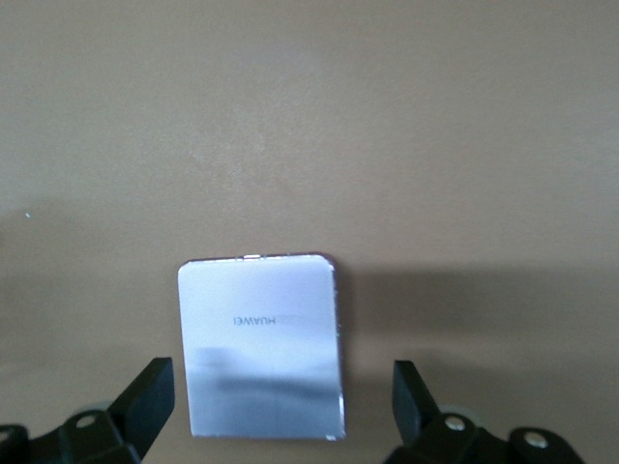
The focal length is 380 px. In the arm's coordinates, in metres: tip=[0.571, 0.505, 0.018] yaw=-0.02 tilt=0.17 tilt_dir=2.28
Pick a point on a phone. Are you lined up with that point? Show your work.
Phone: at (262, 342)
Spot straight below the gripper: (291, 361)
Offset right in the image ≈ -0.014 m
Offset up in the image ≈ 0.008 m
Image right, in the arm's axes = (cos(yaw), sin(yaw)) = (cos(-0.02), sin(-0.02)) = (1.000, -0.020)
Image up, in the arm's axes = (-sin(yaw), cos(yaw)) = (0.020, 1.000)
Move = offset right * image right + offset up * image up = -0.014 * (1.000, -0.020) + 0.008 * (0.020, 1.000) = (-0.014, 0.008) m
New position = tip + move = (0.571, 0.505) + (-0.014, 0.008) = (0.557, 0.513) m
Distance to move = sqrt((-0.014)^2 + 0.008^2) = 0.016 m
Lined up (within 0.02 m)? 0.016 < 0.02, so yes
